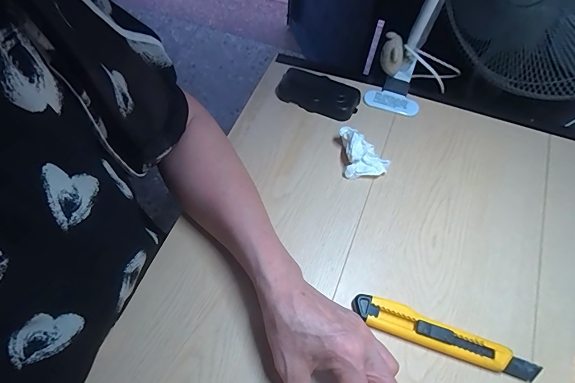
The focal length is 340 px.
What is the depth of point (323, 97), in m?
0.447
